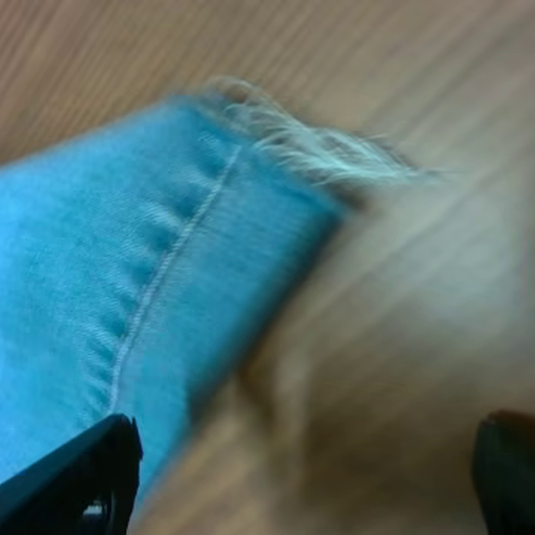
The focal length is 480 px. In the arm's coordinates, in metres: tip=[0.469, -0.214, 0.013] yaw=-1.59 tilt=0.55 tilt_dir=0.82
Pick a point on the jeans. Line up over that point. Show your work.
Jeans: at (61, 292)
Spot straight below the gripper: (339, 410)
Offset right in the picture ~ -0.087 m
Offset up in the picture ~ 0.022 m
Picture right, in the arm's axes = (cos(yaw), sin(yaw)) = (cos(-1.59), sin(-1.59)) = (-0.019, -1.000)
Picture up, in the arm's axes = (-sin(yaw), cos(yaw)) = (1.000, -0.019)
Move = offset right * picture right + offset up * picture up = -0.087 * (-0.019, -1.000) + 0.022 * (1.000, -0.019) = (0.024, 0.087) m
New position = tip + move = (0.469, -0.214) + (0.024, 0.087) = (0.493, -0.127) m
Distance to move = sqrt(0.024**2 + 0.087**2) = 0.090 m
Lined up before moving (within 0.02 m)? 0.090 >= 0.02, so no
